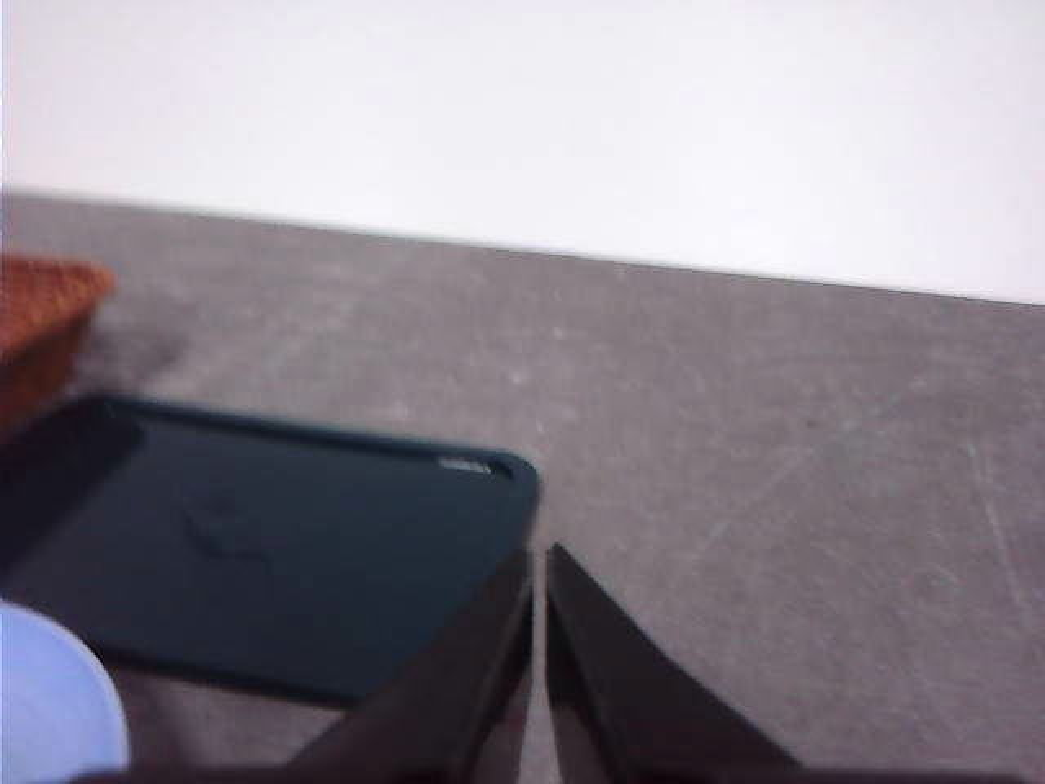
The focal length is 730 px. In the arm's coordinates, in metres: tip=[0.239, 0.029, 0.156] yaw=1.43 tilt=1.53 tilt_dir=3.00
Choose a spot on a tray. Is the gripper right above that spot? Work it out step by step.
Tray: at (263, 547)
Going straight down, the gripper lands: below the image
Error right in the image ≈ -0.119 m
Error up in the image ≈ 0.168 m
Image right, in the arm's axes = (cos(yaw), sin(yaw)) = (cos(1.43), sin(1.43)) = (0.140, 0.990)
Image up, in the arm's axes = (-sin(yaw), cos(yaw)) = (-0.990, 0.140)
Move = error right × image right + error up × image up = -0.119 × (0.140, 0.990) + 0.168 × (-0.990, 0.140) = (-0.183, -0.094) m
Target = tip + move = (0.239, 0.029) + (-0.183, -0.094) = (0.056, -0.065) m
Distance to move = √((-0.183)² + (-0.094)²) = 0.206 m
Lined up (within 0.02 m)? 0.206 ≥ 0.02, so no
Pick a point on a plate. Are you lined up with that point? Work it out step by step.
Plate: at (57, 694)
Going straight down, the gripper lands: below the image
Error right in the image ≈ -0.157 m
Error up in the image ≈ 0.082 m
Image right, in the arm's axes = (cos(yaw), sin(yaw)) = (cos(1.43), sin(1.43)) = (0.140, 0.990)
Image up, in the arm's axes = (-sin(yaw), cos(yaw)) = (-0.990, 0.140)
Move = error right × image right + error up × image up = -0.157 × (0.140, 0.990) + 0.082 × (-0.990, 0.140) = (-0.103, -0.144) m
Target = tip + move = (0.239, 0.029) + (-0.103, -0.144) = (0.136, -0.115) m
Distance to move = √((-0.103)² + (-0.144)²) = 0.177 m
Lined up (within 0.02 m)? 0.177 ≥ 0.02, so no
